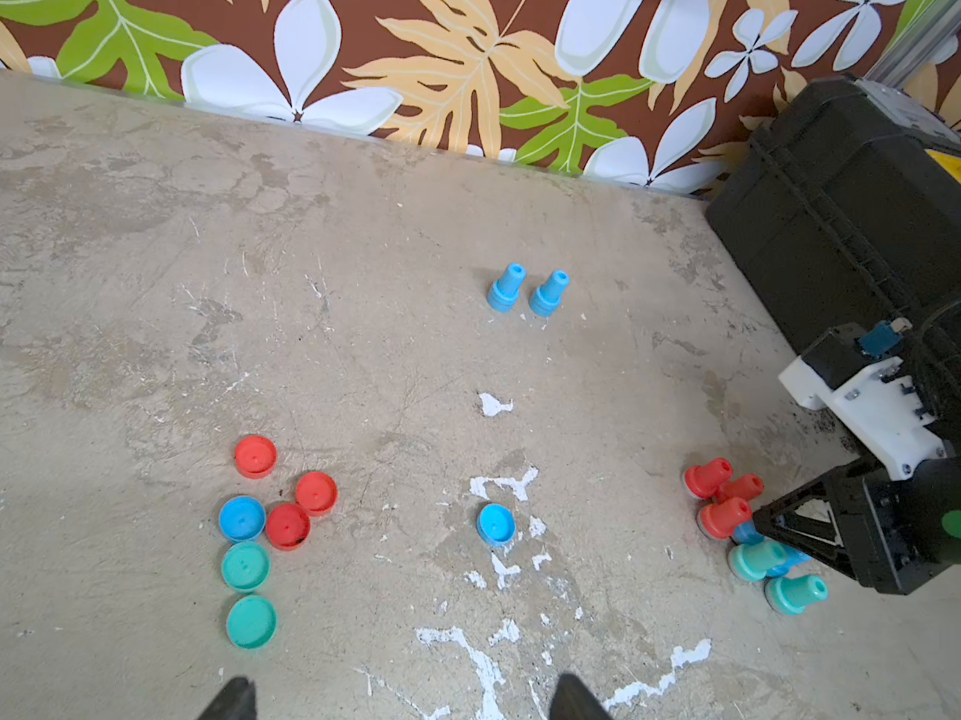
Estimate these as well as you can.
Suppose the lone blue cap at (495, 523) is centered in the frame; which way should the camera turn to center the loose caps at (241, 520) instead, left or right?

Left

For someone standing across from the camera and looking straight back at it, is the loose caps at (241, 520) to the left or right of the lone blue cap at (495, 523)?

Right

